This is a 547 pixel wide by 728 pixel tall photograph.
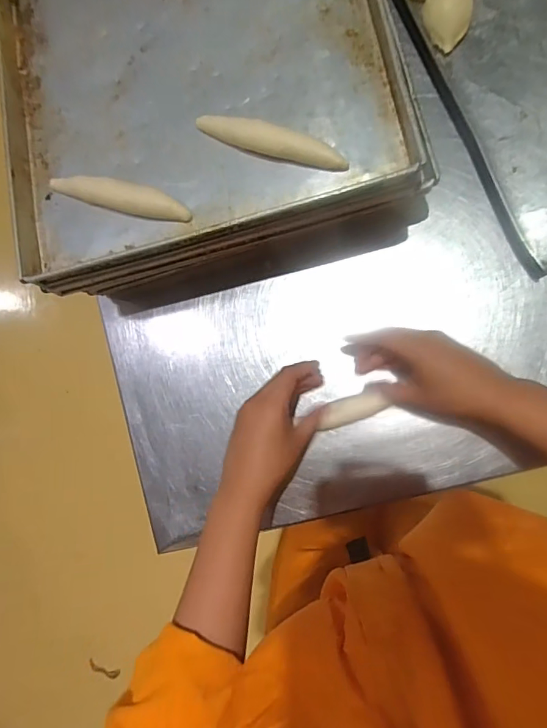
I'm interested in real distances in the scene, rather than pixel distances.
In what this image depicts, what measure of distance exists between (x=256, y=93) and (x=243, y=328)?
0.239m

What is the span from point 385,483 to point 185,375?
0.255 meters

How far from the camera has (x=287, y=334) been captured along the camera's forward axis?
0.516 meters

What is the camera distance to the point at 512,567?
0.238 m

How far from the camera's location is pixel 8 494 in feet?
5.685

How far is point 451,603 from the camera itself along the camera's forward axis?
0.218m

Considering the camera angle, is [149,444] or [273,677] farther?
[149,444]

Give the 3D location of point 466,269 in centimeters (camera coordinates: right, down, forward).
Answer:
(20.7, -10.1, 48.8)

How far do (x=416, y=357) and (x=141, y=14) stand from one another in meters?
0.476

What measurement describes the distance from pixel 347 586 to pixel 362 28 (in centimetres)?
48.9

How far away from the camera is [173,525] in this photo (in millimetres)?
530

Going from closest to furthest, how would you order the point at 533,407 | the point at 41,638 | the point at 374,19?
the point at 533,407 → the point at 374,19 → the point at 41,638

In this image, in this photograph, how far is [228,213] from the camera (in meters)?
0.442

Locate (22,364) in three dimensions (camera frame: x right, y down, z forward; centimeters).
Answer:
(-91.9, 0.1, 166.6)

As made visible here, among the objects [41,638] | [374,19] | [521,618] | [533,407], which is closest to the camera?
[521,618]

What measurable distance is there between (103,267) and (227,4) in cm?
30.9

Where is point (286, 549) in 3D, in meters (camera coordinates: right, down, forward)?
(0.018, 0.268, 0.656)

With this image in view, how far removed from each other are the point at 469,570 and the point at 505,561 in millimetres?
23

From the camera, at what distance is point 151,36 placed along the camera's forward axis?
492mm

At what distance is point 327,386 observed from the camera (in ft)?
1.653

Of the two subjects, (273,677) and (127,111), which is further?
(127,111)

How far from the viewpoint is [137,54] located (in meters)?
0.493

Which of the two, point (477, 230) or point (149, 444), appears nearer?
point (477, 230)
